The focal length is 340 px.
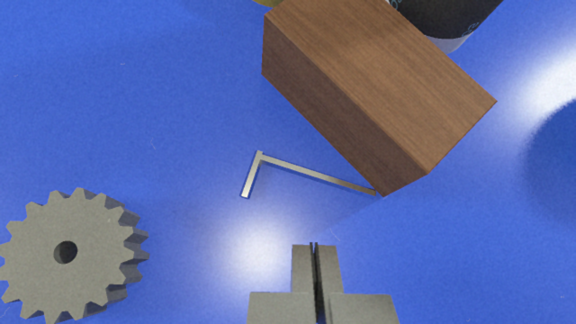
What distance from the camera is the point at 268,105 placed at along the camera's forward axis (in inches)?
6.43

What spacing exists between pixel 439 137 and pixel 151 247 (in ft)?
0.39

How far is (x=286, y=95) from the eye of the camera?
161 mm

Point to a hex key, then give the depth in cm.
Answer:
[301, 172], 15.1 cm

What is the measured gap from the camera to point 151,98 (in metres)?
0.16

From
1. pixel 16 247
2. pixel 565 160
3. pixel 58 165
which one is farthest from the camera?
pixel 565 160

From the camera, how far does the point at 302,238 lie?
0.15 metres

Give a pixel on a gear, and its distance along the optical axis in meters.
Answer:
[53,248], 0.118 meters

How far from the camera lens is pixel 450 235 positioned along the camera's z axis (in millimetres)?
154

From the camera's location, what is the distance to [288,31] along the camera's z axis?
0.13 meters

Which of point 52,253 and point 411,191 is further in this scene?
point 411,191

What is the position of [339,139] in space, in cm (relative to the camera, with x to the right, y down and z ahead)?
(2.3, -1.0, 15.0)

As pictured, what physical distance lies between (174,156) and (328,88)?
0.07 m

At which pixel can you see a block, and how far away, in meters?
[371,85], 0.123 meters

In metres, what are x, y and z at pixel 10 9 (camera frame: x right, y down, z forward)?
(-0.133, -0.073, 0.164)

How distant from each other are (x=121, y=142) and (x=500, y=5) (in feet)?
0.70

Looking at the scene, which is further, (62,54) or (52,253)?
(62,54)

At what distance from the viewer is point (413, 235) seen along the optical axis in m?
0.15

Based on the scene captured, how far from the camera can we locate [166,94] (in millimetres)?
160

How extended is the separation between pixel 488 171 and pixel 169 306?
0.15 metres
